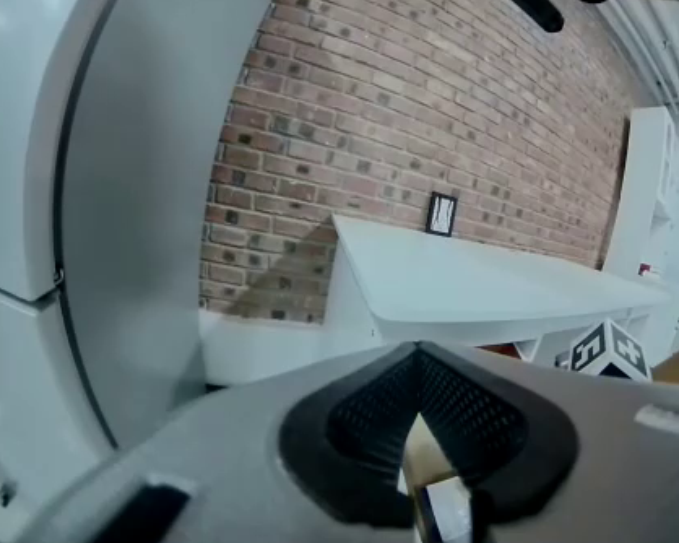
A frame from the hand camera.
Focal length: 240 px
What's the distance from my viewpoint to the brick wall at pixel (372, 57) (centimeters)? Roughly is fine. The brick wall at pixel (372, 57) sits about 60 cm away.
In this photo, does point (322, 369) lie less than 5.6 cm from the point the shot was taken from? no
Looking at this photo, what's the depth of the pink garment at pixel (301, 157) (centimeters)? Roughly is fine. I'd need a view that shows the pink garment, and this one doesn't.
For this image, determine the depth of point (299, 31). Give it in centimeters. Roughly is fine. Estimated at 56 cm.
